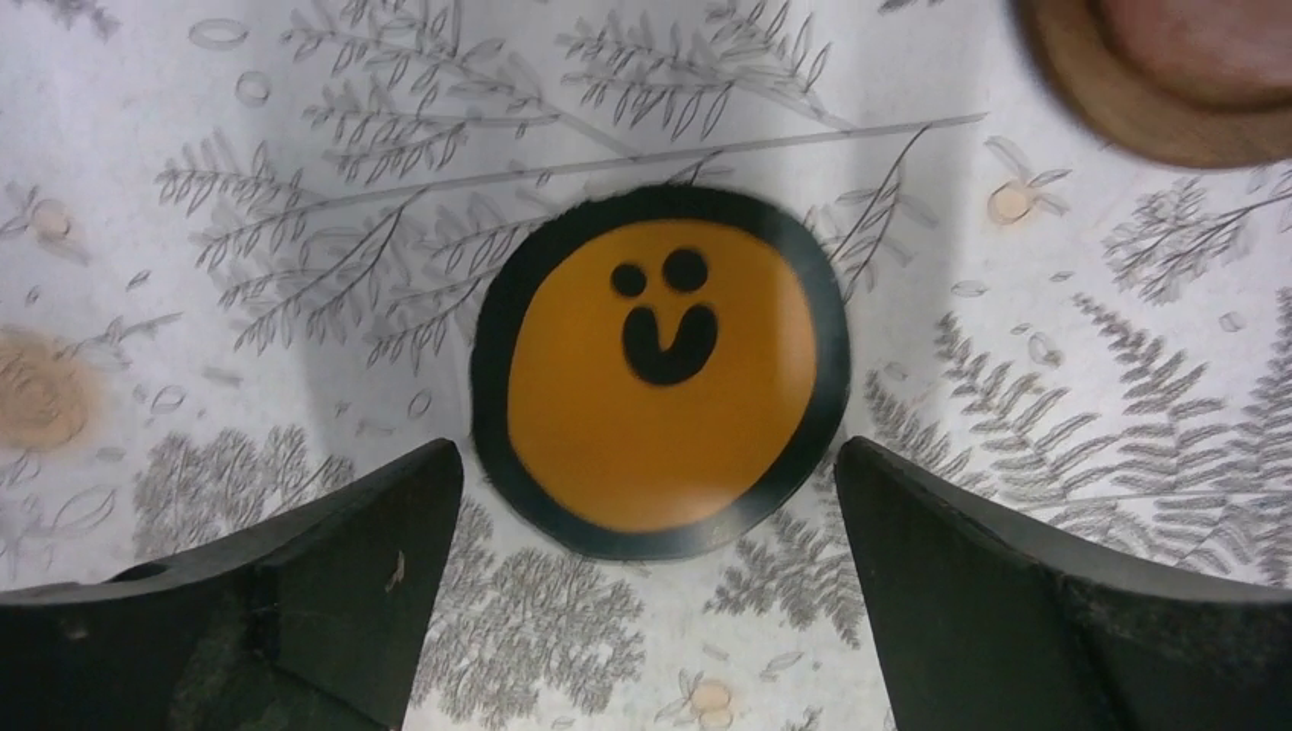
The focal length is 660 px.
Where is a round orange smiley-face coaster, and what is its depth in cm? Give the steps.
Location: (660, 373)
Endpoints: (471, 372), (849, 372)
Apparent size = 849 - 471 = 378 px
True size: about 8.5 cm
Depth = focal length * true size / apparent size = 660 * 8.5 / 378 = 14.8 cm
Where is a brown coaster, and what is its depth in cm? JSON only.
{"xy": [1172, 105], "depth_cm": 12.2}
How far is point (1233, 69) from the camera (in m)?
0.113
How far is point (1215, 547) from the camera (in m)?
0.157
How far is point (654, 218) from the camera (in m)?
0.138
